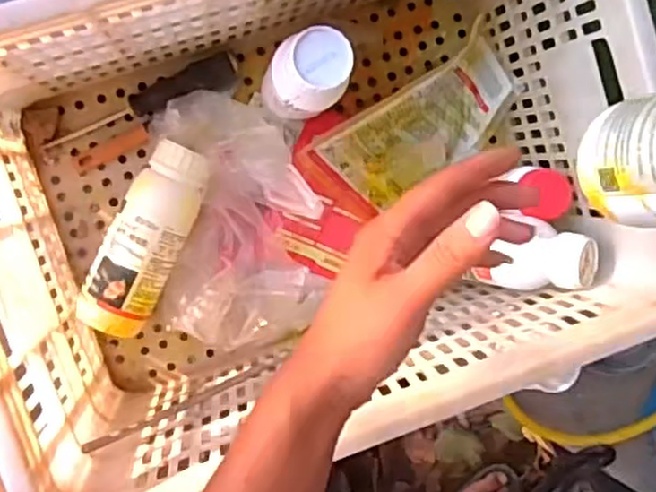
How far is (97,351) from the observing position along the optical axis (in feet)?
2.42

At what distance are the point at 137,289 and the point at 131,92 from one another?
0.21m

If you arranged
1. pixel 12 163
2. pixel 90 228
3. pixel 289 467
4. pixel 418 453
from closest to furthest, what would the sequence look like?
pixel 289 467, pixel 12 163, pixel 90 228, pixel 418 453

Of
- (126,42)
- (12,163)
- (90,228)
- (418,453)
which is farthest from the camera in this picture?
(418,453)

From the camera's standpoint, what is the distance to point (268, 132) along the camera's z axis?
702 millimetres

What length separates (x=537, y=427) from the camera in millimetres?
853

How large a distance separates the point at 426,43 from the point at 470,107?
8.6cm

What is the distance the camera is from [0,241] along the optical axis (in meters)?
0.57

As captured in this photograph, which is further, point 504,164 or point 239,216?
point 239,216

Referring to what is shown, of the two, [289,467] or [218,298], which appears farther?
[218,298]

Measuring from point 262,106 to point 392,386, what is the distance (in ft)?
1.11

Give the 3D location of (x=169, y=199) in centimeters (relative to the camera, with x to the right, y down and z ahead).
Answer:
(-15.5, -4.6, 69.7)

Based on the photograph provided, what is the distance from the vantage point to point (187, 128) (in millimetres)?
697

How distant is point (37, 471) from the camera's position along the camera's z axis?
49.6 cm

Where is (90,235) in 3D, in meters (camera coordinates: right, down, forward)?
(-0.247, -0.012, 0.743)

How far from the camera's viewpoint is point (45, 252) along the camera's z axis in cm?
68.2

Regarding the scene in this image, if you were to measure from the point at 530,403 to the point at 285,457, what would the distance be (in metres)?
0.57

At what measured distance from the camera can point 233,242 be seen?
2.355 feet

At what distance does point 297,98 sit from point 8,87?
26.6 centimetres

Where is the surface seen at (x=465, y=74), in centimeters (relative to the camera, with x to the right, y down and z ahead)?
(15.0, -18.7, 75.9)

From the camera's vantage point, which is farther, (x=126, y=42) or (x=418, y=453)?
(x=418, y=453)

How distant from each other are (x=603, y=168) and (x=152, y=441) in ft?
1.47

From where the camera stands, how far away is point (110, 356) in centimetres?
75.5
